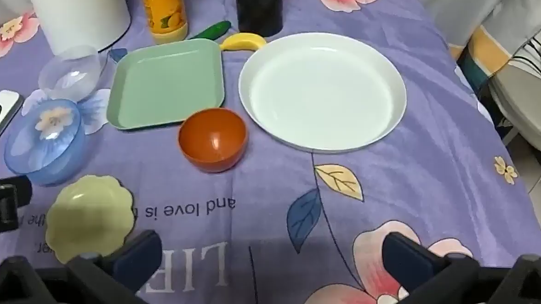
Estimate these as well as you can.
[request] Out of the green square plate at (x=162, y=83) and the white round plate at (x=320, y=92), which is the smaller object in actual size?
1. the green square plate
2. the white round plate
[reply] 1.
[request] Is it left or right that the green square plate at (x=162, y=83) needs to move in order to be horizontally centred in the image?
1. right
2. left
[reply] 1.
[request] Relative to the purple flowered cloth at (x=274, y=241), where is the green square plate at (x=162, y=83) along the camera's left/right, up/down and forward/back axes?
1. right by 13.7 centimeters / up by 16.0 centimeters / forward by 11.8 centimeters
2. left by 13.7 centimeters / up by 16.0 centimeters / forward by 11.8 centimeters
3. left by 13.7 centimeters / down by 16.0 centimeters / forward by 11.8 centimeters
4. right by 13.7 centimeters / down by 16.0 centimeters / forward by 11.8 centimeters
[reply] 2.
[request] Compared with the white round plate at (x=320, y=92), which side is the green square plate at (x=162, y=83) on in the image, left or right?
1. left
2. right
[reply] 1.
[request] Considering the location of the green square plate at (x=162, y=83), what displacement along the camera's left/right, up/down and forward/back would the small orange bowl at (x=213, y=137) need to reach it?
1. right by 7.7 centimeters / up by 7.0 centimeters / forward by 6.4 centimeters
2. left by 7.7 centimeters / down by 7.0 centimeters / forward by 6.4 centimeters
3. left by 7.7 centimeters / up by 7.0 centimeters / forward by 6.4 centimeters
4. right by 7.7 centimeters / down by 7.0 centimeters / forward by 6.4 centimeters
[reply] 3.
